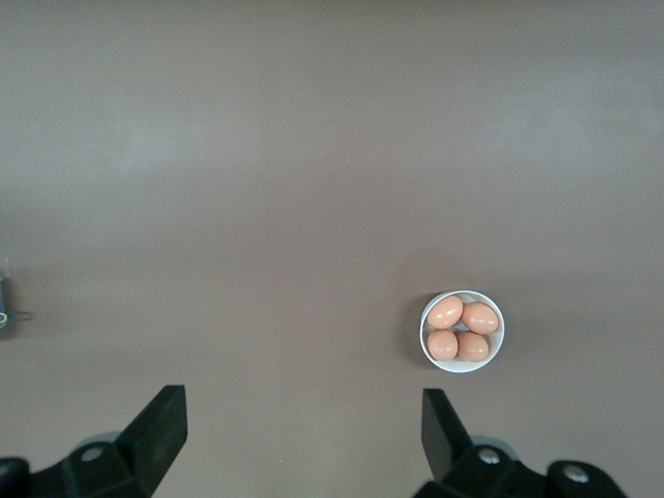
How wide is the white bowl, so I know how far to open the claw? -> Approximately 12 cm.
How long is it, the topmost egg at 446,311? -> 5 cm, roughly.
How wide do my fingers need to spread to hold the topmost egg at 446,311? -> 4 cm wide.
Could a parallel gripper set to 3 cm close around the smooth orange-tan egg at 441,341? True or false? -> false
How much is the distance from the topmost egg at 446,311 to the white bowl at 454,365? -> About 9 cm, straight-line.
